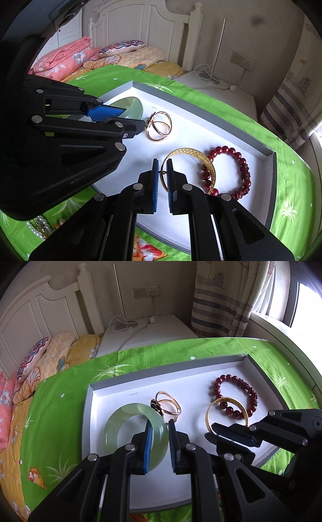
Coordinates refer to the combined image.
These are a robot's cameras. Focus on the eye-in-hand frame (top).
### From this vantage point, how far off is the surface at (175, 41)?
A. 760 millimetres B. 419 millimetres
A

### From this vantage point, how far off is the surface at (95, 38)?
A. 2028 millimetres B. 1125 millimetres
B

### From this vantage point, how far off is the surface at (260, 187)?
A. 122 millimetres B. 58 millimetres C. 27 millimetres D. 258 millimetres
A

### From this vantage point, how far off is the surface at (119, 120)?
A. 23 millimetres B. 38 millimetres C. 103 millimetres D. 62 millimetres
C

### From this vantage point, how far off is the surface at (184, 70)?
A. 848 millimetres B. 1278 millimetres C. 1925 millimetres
A

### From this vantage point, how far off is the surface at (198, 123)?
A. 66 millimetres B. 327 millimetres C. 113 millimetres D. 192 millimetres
D

